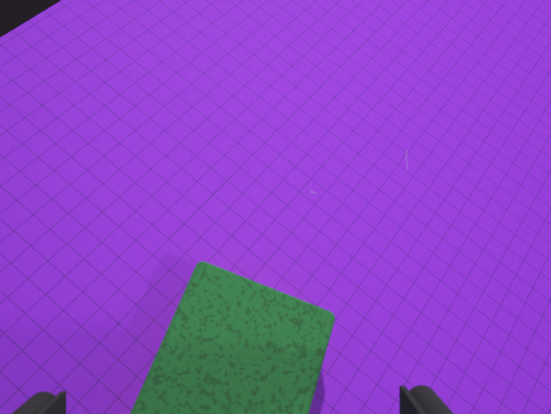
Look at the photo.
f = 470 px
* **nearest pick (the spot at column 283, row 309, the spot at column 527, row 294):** the spot at column 283, row 309
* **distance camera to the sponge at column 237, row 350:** 164 mm
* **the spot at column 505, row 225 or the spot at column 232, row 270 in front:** the spot at column 232, row 270
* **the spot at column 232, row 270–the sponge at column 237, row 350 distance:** 44 mm
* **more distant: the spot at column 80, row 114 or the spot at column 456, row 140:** the spot at column 456, row 140
